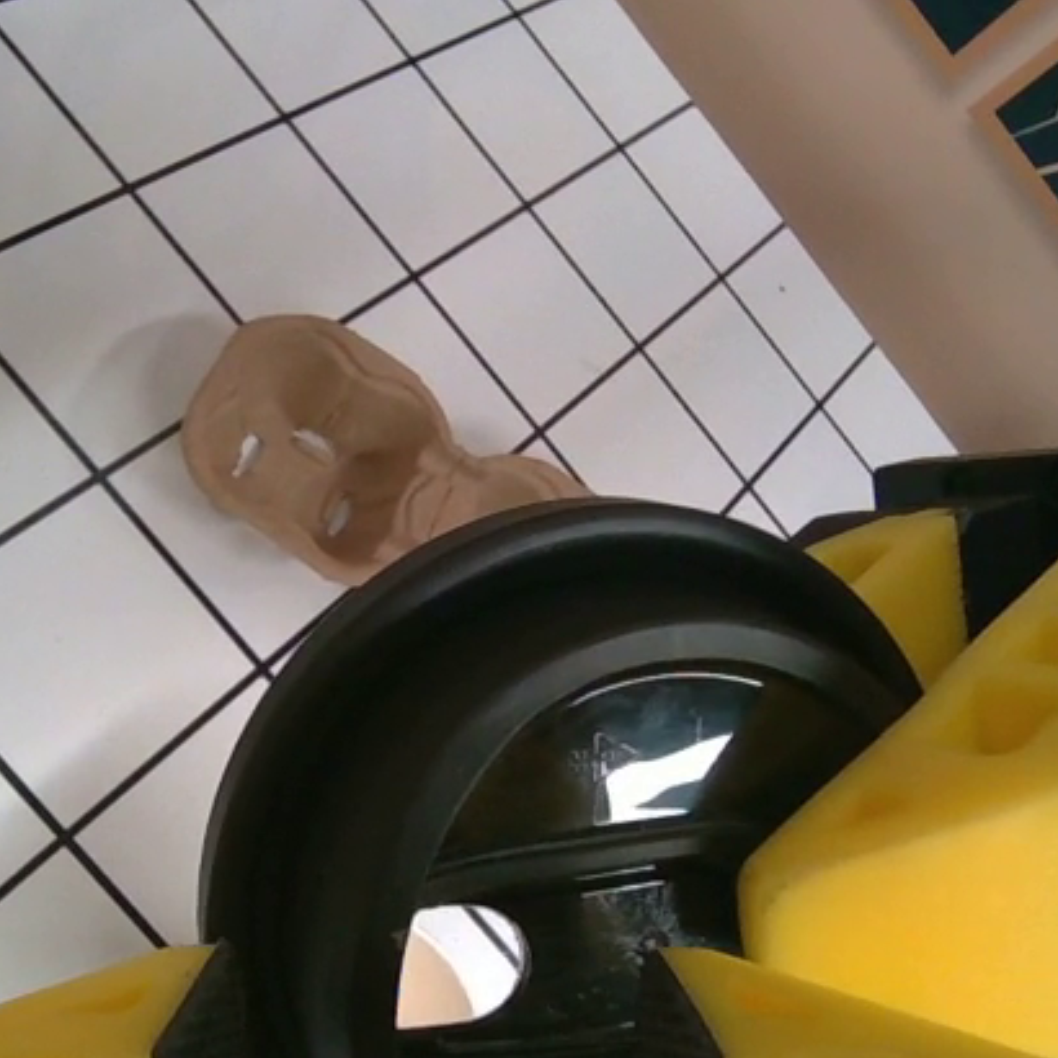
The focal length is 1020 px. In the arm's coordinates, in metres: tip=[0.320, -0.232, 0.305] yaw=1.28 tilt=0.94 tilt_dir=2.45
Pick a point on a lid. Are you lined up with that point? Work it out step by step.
Lid: at (561, 850)
Spot straight below the gripper: (433, 994)
Offset right in the picture ≈ 0.012 m
Offset up in the picture ≈ 0.014 m
Picture right, in the arm's axes = (cos(yaw), sin(yaw)) = (cos(1.28), sin(1.28)) = (0.287, 0.958)
Picture up, in the arm's axes = (-sin(yaw), cos(yaw)) = (-0.958, 0.287)
Move = offset right * picture right + offset up * picture up = 0.012 * (0.287, 0.958) + 0.014 * (-0.958, 0.287) = (-0.010, 0.016) m
New position = tip + move = (0.320, -0.232) + (-0.010, 0.016) = (0.310, -0.216) m
Length of the move = sqrt((-0.010)^2 + 0.016^2) = 0.019 m
Lined up (within 0.02 m)? 0.019 < 0.02, so yes
